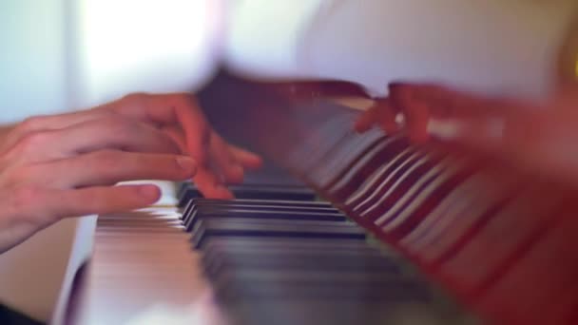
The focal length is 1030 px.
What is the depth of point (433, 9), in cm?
43.3
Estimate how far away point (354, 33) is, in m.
0.495
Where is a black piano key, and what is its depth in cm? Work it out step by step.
Pixel: (318, 287)
Edges: (214, 283), (429, 289)
Size in pixels = √((429 − 214)² + (289 − 283)²) = 215 px
Actual size ≈ 9.0 cm
Depth = focal length × actual size / size in pixels = 1030 × 9.0 / 215 = 43.1 cm
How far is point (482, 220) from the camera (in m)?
0.390
